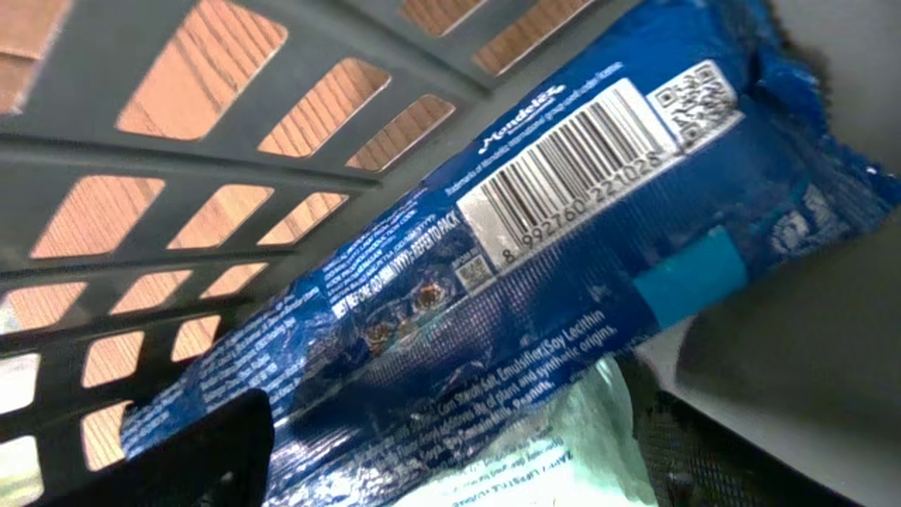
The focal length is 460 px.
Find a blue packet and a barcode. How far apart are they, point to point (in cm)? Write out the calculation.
Blue packet: at (662, 178), depth: about 7.5 cm
Barcode: at (608, 148), depth: about 7.7 cm
Gap in the image plane: about 1.0 cm
Depth gap = 7.7 - 7.5 = 0.2 cm
Straight-line distance = sqrt(gap in the image plane^2 + depth gap^2) = sqrt(1.0^2 + 0.2^2) = 1.0 cm
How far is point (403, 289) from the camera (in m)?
0.090
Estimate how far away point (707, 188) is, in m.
0.074
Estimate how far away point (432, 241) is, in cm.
8.8
